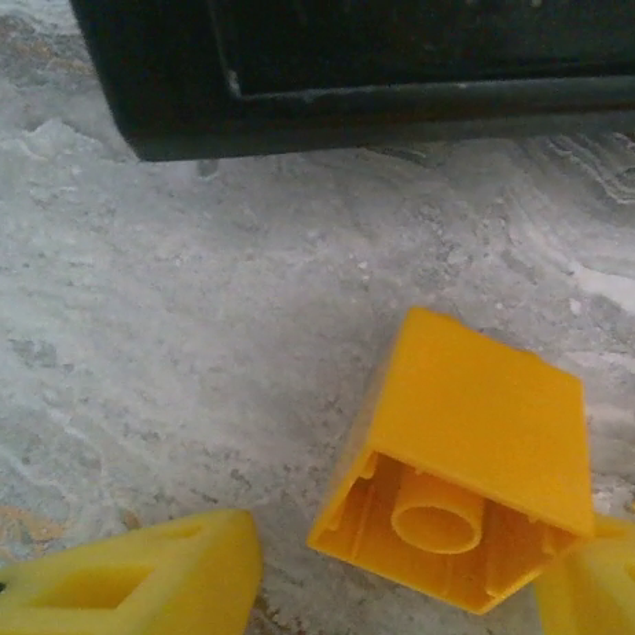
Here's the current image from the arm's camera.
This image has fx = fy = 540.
Pulling the black bin at (x=415, y=83) to centre it in the picture: is the trailing edge its right or left side?
right
Which way should the wrist camera pan, left or right, to bring the black bin at (x=415, y=83) to the middle of the image?
right
